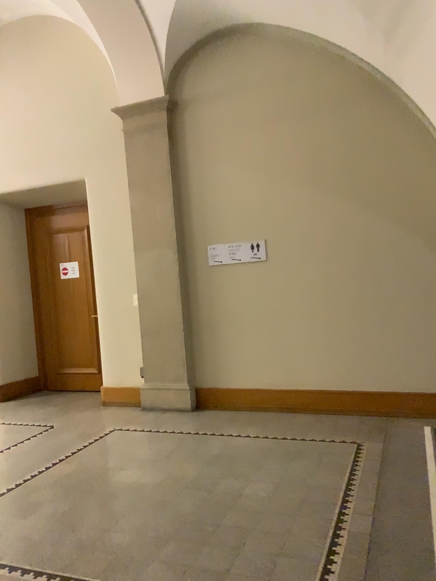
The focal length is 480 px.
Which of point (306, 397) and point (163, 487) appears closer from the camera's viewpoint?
point (163, 487)

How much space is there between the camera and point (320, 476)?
10.6 feet

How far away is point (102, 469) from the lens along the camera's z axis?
3.60 metres

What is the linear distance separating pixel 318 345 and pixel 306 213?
1286 mm

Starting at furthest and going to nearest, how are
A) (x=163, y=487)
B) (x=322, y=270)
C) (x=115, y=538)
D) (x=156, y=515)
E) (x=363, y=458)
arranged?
(x=322, y=270) → (x=363, y=458) → (x=163, y=487) → (x=156, y=515) → (x=115, y=538)

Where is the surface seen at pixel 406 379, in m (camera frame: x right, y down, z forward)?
(1.73, 0.86, 4.39)

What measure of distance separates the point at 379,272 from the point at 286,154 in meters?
1.45

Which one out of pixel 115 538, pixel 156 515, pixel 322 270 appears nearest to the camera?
pixel 115 538

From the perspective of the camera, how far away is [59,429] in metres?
4.70

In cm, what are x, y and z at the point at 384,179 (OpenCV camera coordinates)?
(152, -96, 439)

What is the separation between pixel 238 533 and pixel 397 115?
3647mm

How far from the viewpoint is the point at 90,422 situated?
15.9ft

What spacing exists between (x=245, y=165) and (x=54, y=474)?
129 inches

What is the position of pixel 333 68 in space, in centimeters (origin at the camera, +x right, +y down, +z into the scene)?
(109, -202, 450)

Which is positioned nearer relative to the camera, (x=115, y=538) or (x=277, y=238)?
(x=115, y=538)

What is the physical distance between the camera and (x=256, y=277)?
491cm

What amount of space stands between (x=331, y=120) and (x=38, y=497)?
396 cm

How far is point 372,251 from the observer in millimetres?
4469

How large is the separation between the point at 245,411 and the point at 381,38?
3.47 metres

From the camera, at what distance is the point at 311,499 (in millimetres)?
2922

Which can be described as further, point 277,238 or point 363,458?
point 277,238

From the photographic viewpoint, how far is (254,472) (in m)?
3.40

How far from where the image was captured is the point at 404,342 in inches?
173
